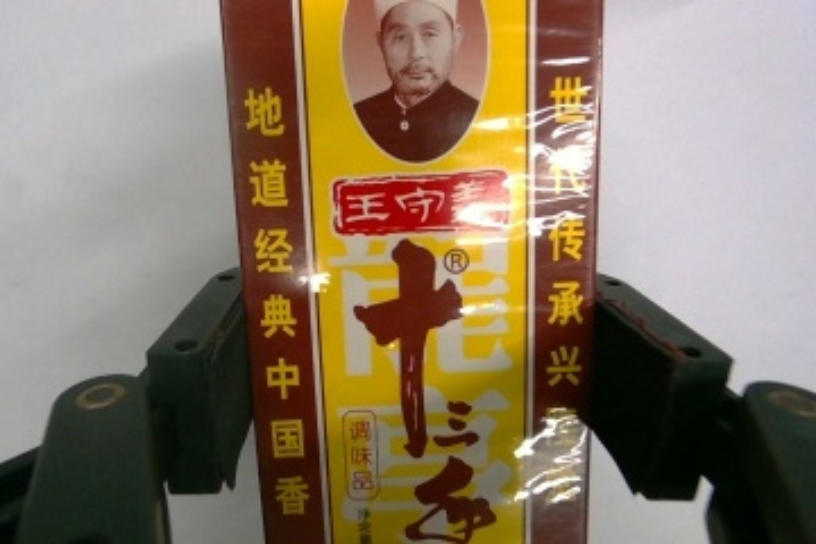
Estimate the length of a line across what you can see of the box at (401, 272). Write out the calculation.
True span ≈ 5.4 cm
Edge pixels: (243, 272), (592, 272)
Span in pixels = 592 − 243 = 349 px
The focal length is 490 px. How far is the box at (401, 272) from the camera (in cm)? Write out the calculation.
Depth = focal length × true span ÷ span in pixels = 490 × 5.4 ÷ 349 = 7.6 cm
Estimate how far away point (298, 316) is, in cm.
7.7
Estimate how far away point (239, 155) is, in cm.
7.2
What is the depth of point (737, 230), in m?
0.15
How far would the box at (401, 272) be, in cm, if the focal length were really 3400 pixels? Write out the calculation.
Depth = focal length × true span ÷ span in pixels = 3400 × 5.4 ÷ 349 = 52.6 cm
